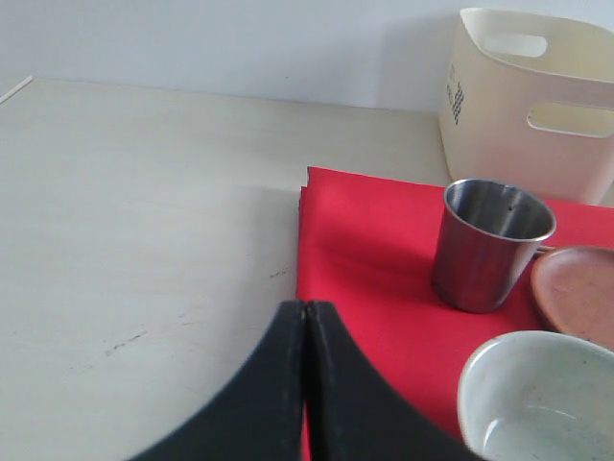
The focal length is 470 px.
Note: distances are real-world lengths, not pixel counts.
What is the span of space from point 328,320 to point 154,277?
0.296 m

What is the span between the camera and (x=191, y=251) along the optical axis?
0.399 m

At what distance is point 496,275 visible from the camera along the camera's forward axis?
334 mm

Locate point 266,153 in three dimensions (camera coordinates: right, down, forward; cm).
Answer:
(-4.5, -6.5, 54.7)

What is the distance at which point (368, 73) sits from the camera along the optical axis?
2.128 feet

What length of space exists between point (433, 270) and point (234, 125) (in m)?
0.331

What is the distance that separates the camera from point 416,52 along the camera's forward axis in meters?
0.631

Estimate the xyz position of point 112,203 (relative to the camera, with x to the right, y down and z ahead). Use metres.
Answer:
(-0.180, -0.006, 0.444)

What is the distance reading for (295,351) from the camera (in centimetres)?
8.9

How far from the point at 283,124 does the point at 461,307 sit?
0.344 m

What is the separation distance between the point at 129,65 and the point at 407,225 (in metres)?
0.451

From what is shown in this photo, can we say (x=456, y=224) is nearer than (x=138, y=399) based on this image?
No

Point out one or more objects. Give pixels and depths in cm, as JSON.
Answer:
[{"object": "cup", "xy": [488, 245], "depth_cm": 31.6}]

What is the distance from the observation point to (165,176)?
0.490m

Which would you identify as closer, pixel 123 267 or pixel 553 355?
pixel 553 355

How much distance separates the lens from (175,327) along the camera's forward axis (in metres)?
0.334

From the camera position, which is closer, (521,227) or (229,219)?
(521,227)

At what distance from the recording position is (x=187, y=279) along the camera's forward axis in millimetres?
372
